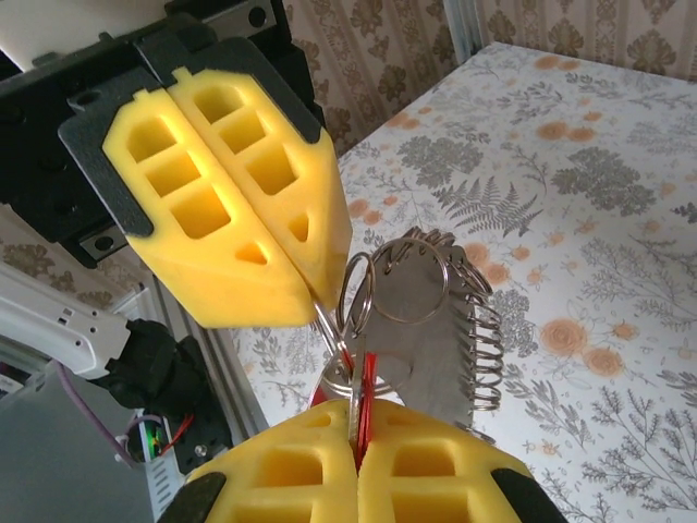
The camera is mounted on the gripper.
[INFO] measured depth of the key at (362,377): 8.2 cm
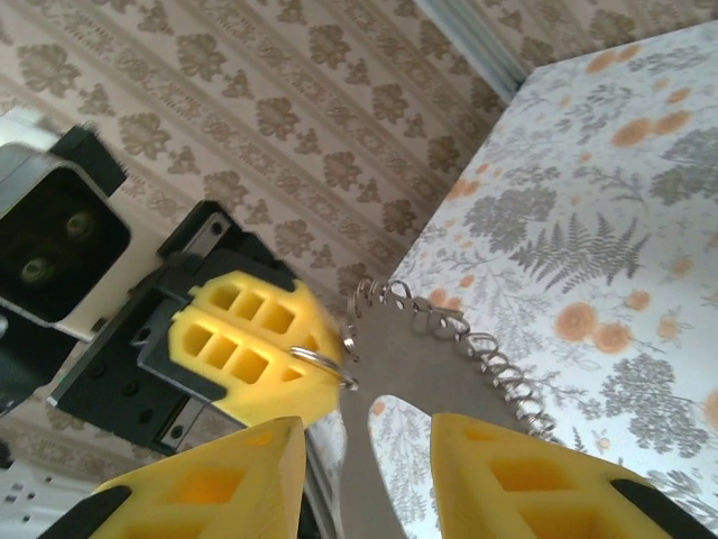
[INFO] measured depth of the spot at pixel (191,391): 14.1 cm
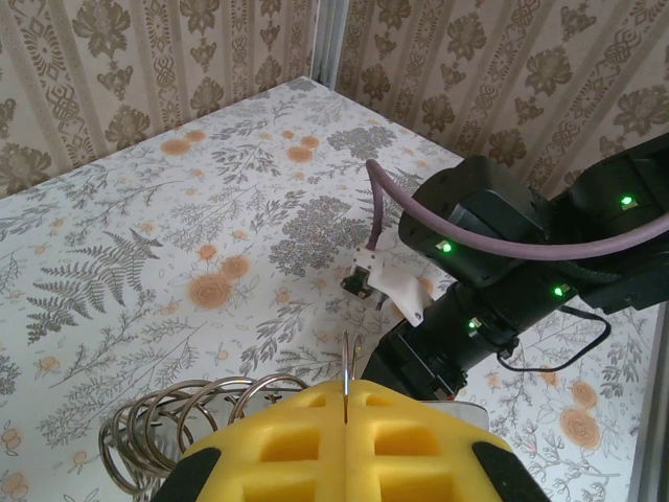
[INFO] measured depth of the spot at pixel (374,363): 32.0 cm
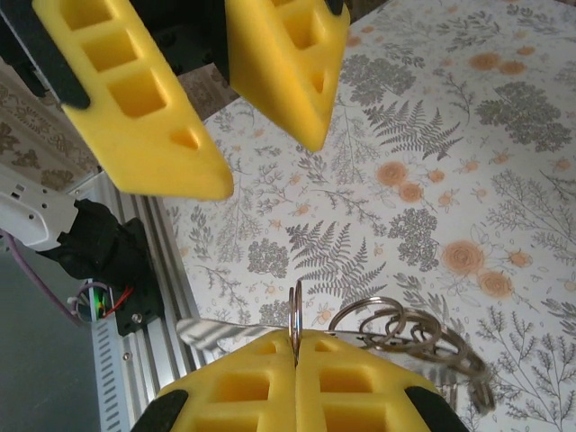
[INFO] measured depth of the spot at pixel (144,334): 48.3 cm
